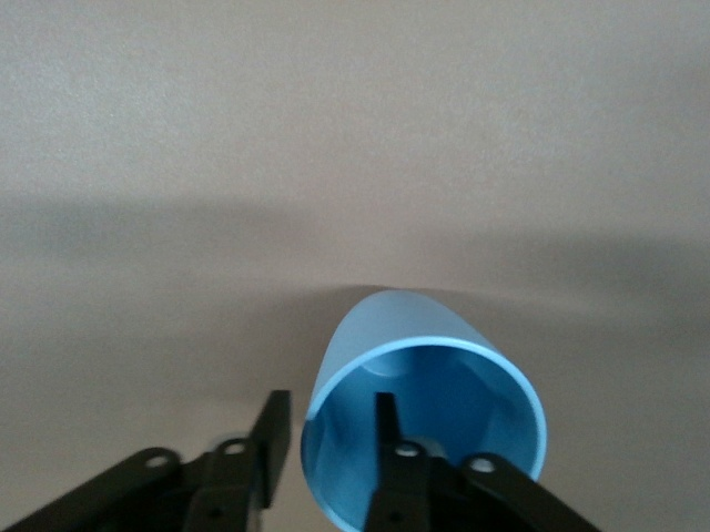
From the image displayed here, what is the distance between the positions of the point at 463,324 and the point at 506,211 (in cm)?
7.2

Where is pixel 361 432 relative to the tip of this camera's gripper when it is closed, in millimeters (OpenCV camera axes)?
(11, 8, 21)

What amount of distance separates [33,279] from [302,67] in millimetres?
179

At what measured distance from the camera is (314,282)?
226 mm

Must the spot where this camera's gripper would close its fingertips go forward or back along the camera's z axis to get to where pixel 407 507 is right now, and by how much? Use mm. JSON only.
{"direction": "back", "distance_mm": 74}

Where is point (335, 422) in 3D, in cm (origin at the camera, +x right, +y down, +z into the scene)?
(-1.0, 6.3, 17.9)

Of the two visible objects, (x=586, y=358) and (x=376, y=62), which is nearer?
(x=376, y=62)

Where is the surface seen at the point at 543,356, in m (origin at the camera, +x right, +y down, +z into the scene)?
(0.101, 0.047, 0.234)

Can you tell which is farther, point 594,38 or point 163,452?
point 594,38

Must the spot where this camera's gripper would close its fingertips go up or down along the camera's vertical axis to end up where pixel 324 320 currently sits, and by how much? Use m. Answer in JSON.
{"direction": "up", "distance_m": 0.036}

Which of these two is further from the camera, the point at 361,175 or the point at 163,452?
the point at 361,175

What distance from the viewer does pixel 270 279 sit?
0.227 metres

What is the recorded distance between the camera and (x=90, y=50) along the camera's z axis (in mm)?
202

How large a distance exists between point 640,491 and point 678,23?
25.1cm

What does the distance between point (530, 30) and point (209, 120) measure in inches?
6.24

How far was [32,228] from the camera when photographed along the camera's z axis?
0.220 meters

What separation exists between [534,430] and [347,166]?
0.142 meters

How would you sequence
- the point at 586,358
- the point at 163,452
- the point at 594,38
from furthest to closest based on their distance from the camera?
the point at 586,358, the point at 594,38, the point at 163,452

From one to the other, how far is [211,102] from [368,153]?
80 millimetres

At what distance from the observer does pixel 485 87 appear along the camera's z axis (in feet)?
0.670

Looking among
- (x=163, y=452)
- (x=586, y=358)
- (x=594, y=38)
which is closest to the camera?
(x=163, y=452)

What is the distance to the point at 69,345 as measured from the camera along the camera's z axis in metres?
0.234

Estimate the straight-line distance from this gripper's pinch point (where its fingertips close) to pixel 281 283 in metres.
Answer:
0.089

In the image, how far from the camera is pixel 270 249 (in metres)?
0.223

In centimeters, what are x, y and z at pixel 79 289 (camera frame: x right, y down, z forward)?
(-14.9, 1.0, 22.7)

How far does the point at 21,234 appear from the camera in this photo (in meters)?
0.220

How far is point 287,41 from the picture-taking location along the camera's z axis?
0.201 meters
